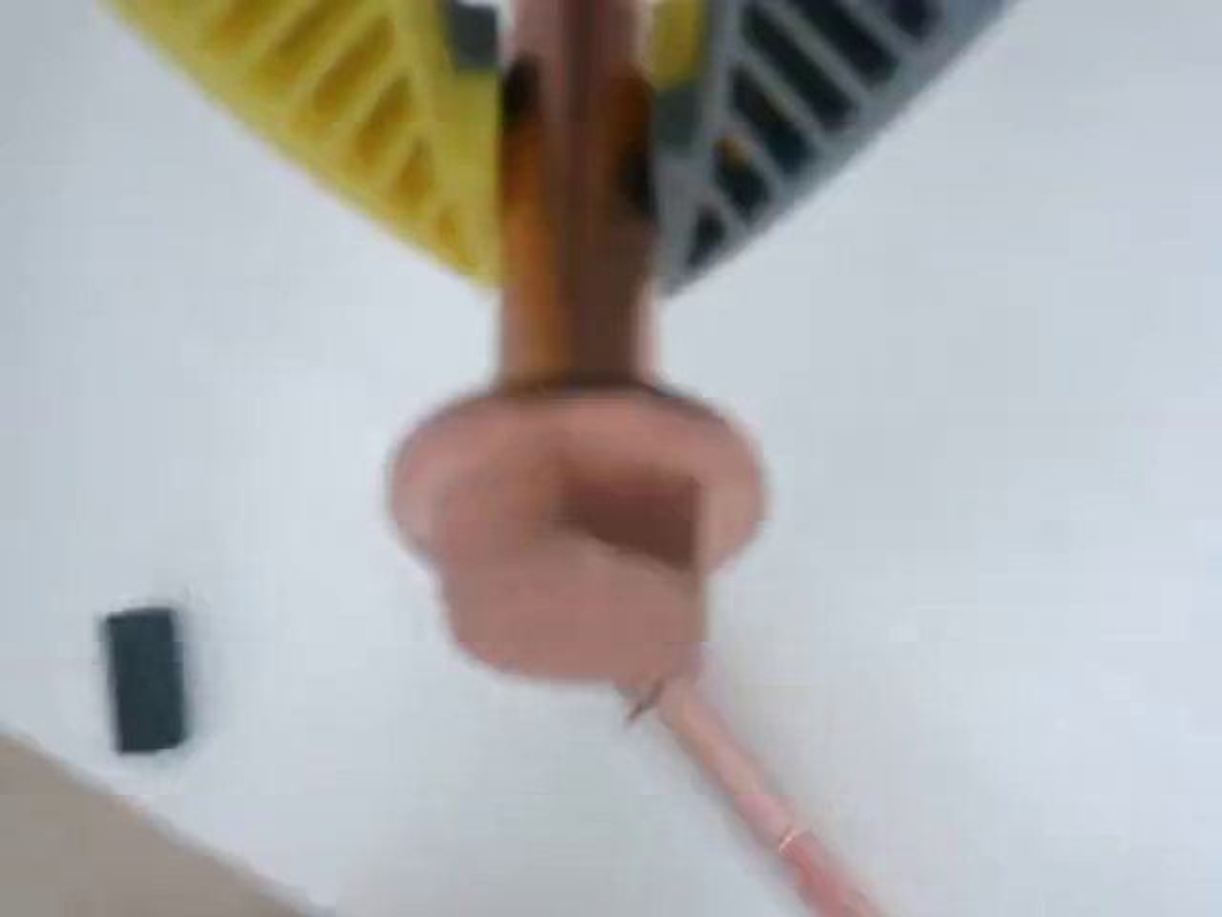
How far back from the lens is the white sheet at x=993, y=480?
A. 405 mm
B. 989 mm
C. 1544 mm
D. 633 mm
A
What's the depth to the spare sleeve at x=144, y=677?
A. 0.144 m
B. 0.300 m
B
